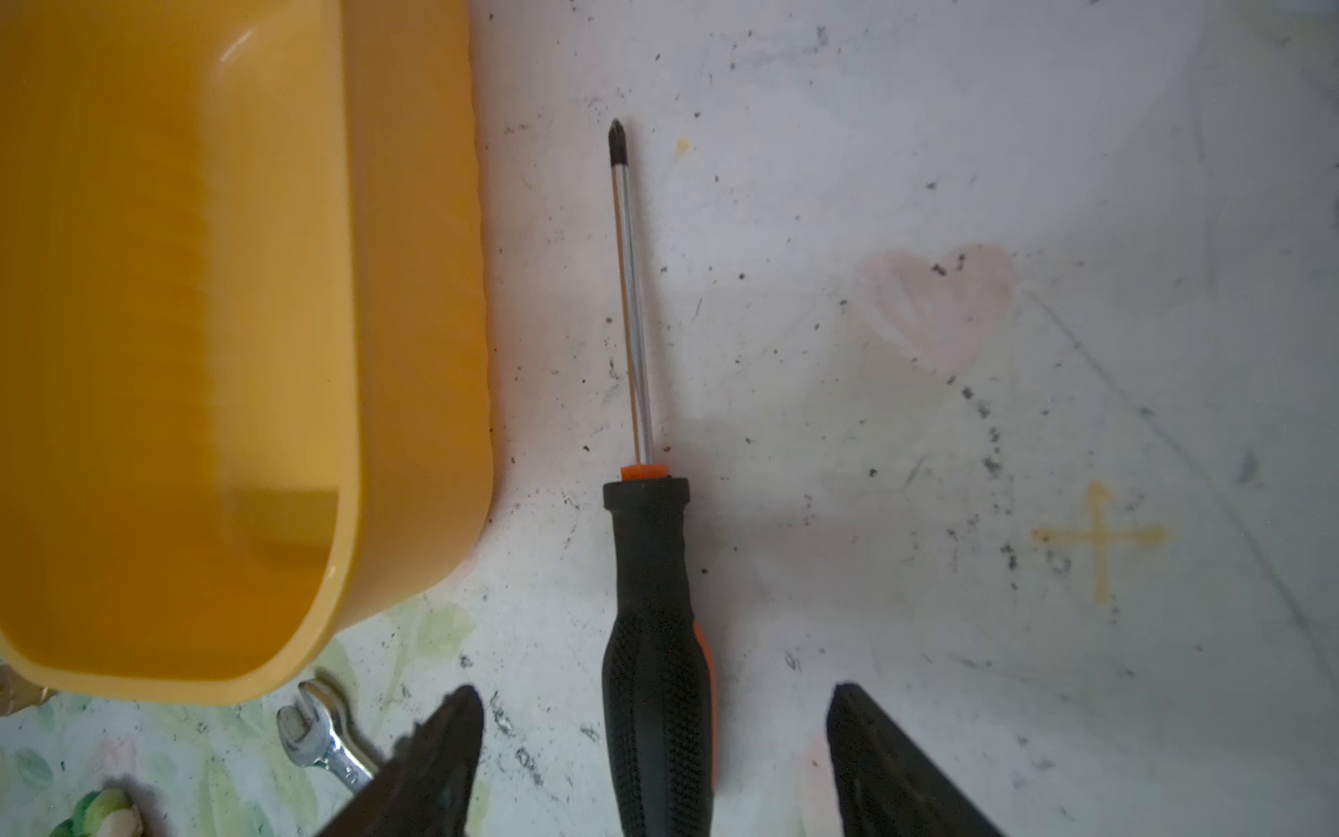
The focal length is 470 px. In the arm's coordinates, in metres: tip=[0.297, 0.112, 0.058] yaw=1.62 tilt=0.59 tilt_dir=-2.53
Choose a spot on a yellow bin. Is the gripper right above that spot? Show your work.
Yellow bin: pixel (420, 291)
Spot straight below the gripper: (690, 641)
Offset right in the picture ≈ -0.066 m
Offset up in the picture ≈ 0.084 m
Picture right, in the arm's axes = (cos(yaw), sin(yaw)) = (cos(1.62), sin(1.62)) = (-0.049, 0.999)
Picture up, in the arm's axes = (-sin(yaw), cos(yaw)) = (-0.999, -0.049)
Move = offset right * picture right + offset up * picture up = -0.066 * (-0.049, 0.999) + 0.084 * (-0.999, -0.049) = (-0.081, -0.070) m
New position = tip + move = (0.297, 0.112) + (-0.081, -0.070) = (0.216, 0.042) m
Distance to move = sqrt((-0.081)^2 + (-0.070)^2) = 0.107 m
Lined up (within 0.02 m)? 0.107 >= 0.02, so no
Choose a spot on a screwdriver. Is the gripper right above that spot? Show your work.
Screwdriver: pixel (646, 566)
Spot straight below the gripper: (690, 641)
Offset right in the picture ≈ -0.011 m
Offset up in the picture ≈ 0.017 m
Picture right, in the arm's axes = (cos(yaw), sin(yaw)) = (cos(1.62), sin(1.62)) = (-0.049, 0.999)
Picture up, in the arm's axes = (-sin(yaw), cos(yaw)) = (-0.999, -0.049)
Move = offset right * picture right + offset up * picture up = -0.011 * (-0.049, 0.999) + 0.017 * (-0.999, -0.049) = (-0.016, -0.012) m
New position = tip + move = (0.297, 0.112) + (-0.016, -0.012) = (0.281, 0.100) m
Distance to move = sqrt((-0.016)^2 + (-0.012)^2) = 0.02000 m
Lined up (within 0.02 m)? 0.02000 >= 0.02, so no
